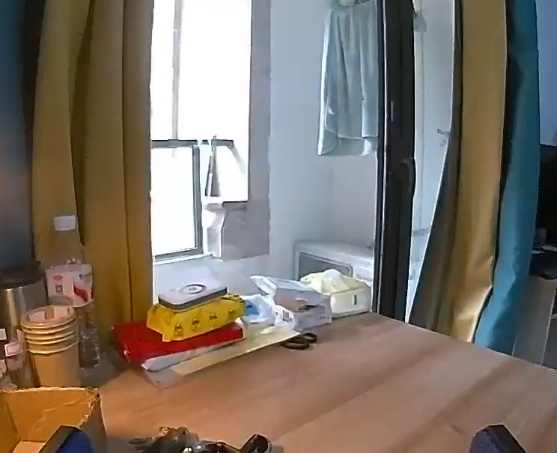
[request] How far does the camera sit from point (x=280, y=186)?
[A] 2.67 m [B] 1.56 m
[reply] [A] 2.67 m
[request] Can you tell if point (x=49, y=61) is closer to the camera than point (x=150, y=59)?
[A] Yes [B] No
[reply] [A] Yes
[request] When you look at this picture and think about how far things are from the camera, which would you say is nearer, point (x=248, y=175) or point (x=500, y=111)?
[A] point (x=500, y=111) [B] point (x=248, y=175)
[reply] [A] point (x=500, y=111)
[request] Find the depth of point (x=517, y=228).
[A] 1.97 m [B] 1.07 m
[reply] [B] 1.07 m
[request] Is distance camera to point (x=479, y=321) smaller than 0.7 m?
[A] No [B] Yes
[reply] [A] No
